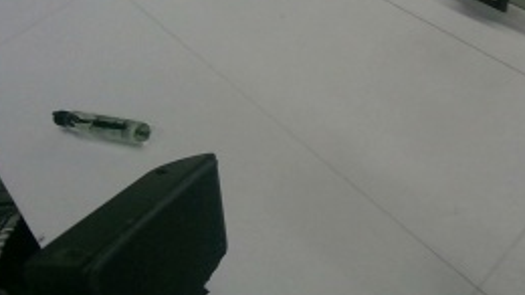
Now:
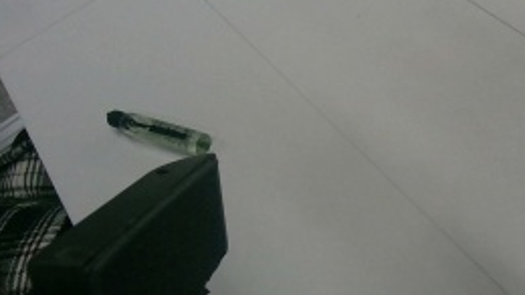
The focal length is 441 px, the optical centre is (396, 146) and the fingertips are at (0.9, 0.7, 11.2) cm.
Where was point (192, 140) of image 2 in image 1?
[132, 130]
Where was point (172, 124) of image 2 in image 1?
[113, 117]
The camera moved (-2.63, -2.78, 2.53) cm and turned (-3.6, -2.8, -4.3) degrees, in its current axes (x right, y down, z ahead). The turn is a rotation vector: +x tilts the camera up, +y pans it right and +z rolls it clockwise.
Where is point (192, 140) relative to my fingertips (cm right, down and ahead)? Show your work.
In image 1: (132, 130)
Lens distortion: small
With the camera's turn undone = (132, 130) rotated by (3.6, 2.8, 4.3) degrees = (162, 84)
Parallax in y = 84 - 140 = -56 px
Pixels from centre = 84 - 146 = -62 px
Depth = (focal length · move down - pixels from centre · move ahead) / parallax = (441 · (-2.78) - (-62) · 2.53) / (-56) = (-1225.98 - (-156.86)) / (-56) = -1069.12 / (-56) = 19.1 cm
Right of the camera = (x - centre x) · depth / focal length = (192 - 396) · 19.1 / 441 = -8.8 cm
Down from the camera = (y - centre y) · depth / focal length = (140 - 146) · 19.1 / 441 = -0.3 cm
From the fingertips = (right, down, depth) - fingertips = (-8.8, -0.3, 19.1) - (0.9, 0.7, 11.2) = (-9.7, -1.0, 7.9) cm
Would closing now pinch that exact spot? no
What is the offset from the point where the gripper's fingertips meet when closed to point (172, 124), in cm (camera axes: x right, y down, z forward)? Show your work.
In image 1: (113, 117)
Lens distortion: small
With the camera's turn undone = (113, 117) rotated by (3.6, 2.8, 4.3) degrees = (144, 70)
Parallax in y = 70 - 124 = -54 px
Pixels from centre = 70 - 146 = -76 px
Depth = (focal length · move down - pixels from centre · move ahead) / parallax = (441 · (-2.78) - (-76) · 2.53) / (-54) = (-1225.98 - (-192.28)) / (-54) = -1033.7 / (-54) = 19.1 cm
Right of the camera = (x - centre x) · depth / focal length = (172 - 396) · 19.1 / 441 = -9.7 cm
Down from the camera = (y - centre y) · depth / focal length = (124 - 146) · 19.1 / 441 = -1.0 cm
From the fingertips = (right, down, depth) - fingertips = (-9.7, -1.0, 19.1) - (0.9, 0.7, 11.2) = (-10.6, -1.7, 7.9) cm
Would closing now pinch that exact spot? no
